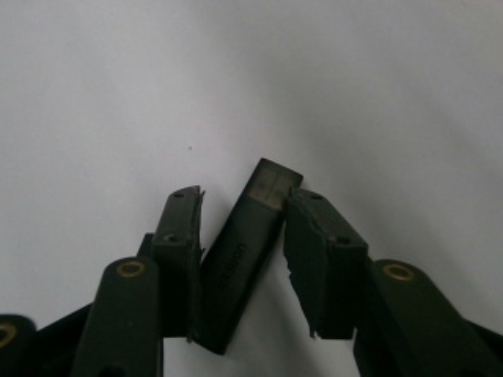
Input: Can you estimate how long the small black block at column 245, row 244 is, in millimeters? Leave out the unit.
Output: 61
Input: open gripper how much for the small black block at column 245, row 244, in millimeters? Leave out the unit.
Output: 16
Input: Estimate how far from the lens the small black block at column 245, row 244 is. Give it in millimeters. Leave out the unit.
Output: 106
